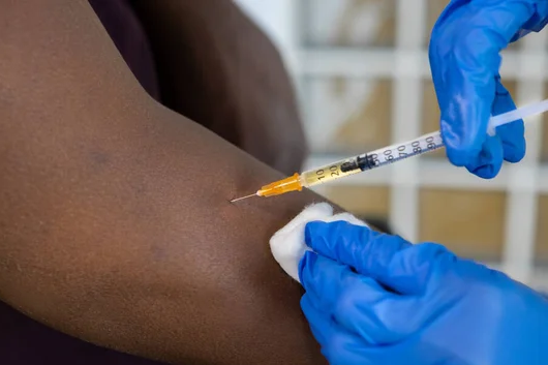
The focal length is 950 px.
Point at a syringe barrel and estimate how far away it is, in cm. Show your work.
Pixel: (403, 150)
Edges: (362, 170), (442, 138)
Apparent size = √((442 − 362)² + (170 − 138)²) = 86 px
Physical size ≈ 3.3 cm
Depth = focal length × physical size ÷ apparent size = 950 × 3.3 ÷ 86 = 36.5 cm
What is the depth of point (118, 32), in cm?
39.3
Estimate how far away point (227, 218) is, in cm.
35.7
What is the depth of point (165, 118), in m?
0.357
